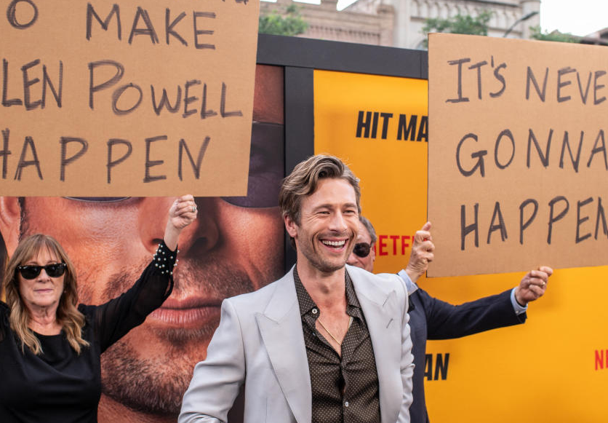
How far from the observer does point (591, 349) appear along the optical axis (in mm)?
3756

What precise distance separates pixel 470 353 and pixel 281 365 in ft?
6.47

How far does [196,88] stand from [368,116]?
3.87 feet

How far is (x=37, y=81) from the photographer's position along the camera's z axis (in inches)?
89.0

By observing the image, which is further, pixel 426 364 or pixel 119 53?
pixel 426 364

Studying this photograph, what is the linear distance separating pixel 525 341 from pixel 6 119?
2819 millimetres

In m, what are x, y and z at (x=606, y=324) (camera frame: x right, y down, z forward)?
(1.69, 0.63, 3.78)

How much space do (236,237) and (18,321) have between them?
3.91 feet

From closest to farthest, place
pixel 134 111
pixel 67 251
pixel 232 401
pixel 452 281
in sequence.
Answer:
pixel 232 401 → pixel 134 111 → pixel 67 251 → pixel 452 281

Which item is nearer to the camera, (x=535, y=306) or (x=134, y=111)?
(x=134, y=111)

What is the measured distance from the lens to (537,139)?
2.93 metres

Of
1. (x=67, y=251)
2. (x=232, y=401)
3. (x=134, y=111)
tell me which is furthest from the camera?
(x=67, y=251)

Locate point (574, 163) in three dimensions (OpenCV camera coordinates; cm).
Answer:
(120, -21, 299)

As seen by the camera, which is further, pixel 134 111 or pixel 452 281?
pixel 452 281

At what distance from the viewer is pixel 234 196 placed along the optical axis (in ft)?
10.4

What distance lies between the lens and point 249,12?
8.24 feet

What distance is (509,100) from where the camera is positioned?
9.46 ft

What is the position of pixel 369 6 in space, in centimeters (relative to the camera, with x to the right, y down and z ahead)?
(519, -1622, 5281)

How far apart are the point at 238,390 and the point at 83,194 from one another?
886 millimetres

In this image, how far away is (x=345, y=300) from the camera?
205 centimetres

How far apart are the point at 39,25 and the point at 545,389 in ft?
10.1

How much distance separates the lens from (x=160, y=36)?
7.93ft

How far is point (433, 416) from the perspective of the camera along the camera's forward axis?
135 inches
